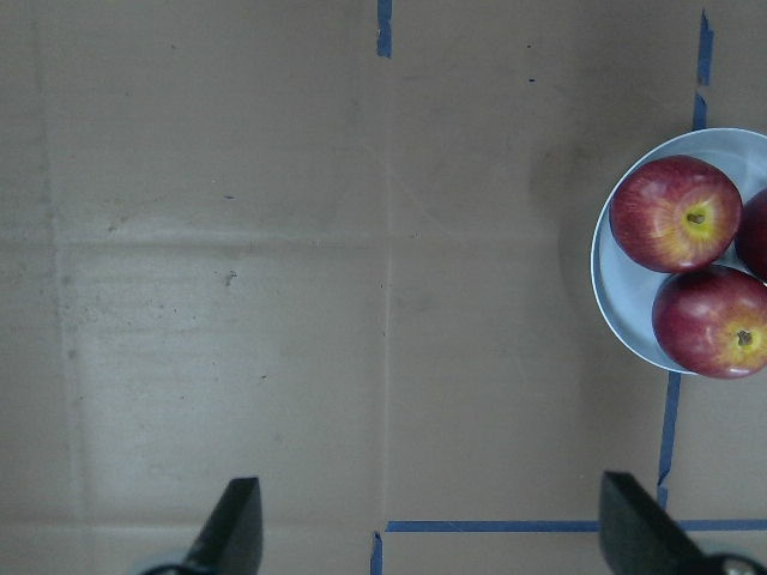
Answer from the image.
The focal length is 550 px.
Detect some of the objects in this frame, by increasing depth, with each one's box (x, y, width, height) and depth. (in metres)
- red apple: [610, 156, 133, 117]; 0.352 m
- red apple: [652, 265, 115, 114]; 0.370 m
- blue tape: [378, 0, 14, 58]; 0.397 m
- blue tape: [697, 11, 17, 75]; 0.400 m
- blue tape: [693, 92, 14, 39]; 0.408 m
- white bowl: [591, 128, 176, 246]; 0.420 m
- blue tape: [657, 371, 24, 138]; 0.441 m
- blue tape: [386, 520, 213, 13]; 0.459 m
- blue tape: [678, 519, 89, 13]; 0.463 m

